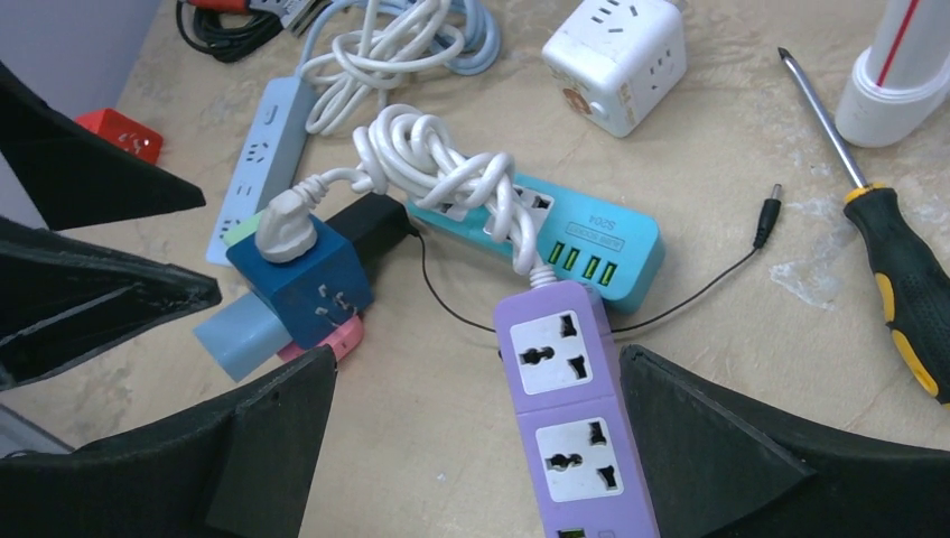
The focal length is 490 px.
Gripper's trailing side when heading for the white plug at (615, 49), camera view: right or left?
A. left B. right
A.

Rejecting the object shown lower in the frame, which of the white plug at (615, 49) or the pale blue power strip at (602, 247) would be chosen?
A. the pale blue power strip B. the white plug
B.

